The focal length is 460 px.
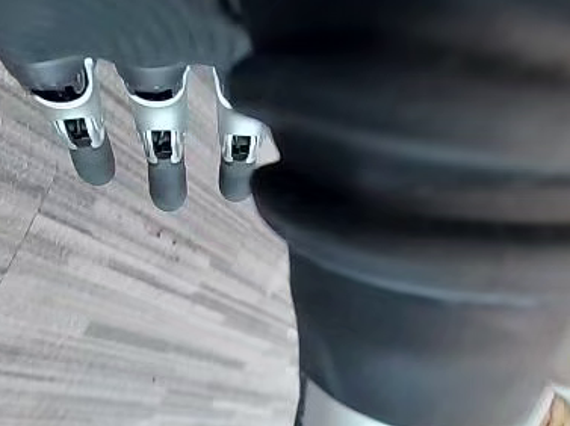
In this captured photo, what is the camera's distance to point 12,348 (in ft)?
1.980

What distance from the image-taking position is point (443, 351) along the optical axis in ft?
0.247

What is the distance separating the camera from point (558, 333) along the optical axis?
8.2cm

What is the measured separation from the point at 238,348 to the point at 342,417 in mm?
974

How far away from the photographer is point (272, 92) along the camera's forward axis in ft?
0.217

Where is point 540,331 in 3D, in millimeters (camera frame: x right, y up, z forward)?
(41, -20, 78)

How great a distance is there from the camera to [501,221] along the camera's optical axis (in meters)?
0.067

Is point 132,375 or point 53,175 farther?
point 132,375

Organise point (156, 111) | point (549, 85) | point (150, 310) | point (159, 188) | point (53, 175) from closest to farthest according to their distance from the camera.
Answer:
point (549, 85)
point (156, 111)
point (159, 188)
point (53, 175)
point (150, 310)

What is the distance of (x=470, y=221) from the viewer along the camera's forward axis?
0.066m

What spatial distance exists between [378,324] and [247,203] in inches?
32.74

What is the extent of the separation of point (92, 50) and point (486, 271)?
0.078 meters

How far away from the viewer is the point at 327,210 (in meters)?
0.070

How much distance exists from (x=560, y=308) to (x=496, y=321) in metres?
0.010

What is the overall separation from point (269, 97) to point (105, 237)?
26.35 inches

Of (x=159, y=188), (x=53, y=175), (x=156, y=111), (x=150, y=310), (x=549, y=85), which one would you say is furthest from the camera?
(x=150, y=310)

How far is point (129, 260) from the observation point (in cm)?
71.9

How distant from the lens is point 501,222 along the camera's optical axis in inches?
2.65

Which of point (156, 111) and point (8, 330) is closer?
point (156, 111)

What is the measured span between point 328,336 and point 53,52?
75 millimetres

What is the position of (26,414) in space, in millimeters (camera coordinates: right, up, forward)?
(-407, -319, 649)

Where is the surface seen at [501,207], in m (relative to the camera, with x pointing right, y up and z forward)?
(0.029, 0.000, 0.067)

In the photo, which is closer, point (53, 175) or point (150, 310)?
point (53, 175)
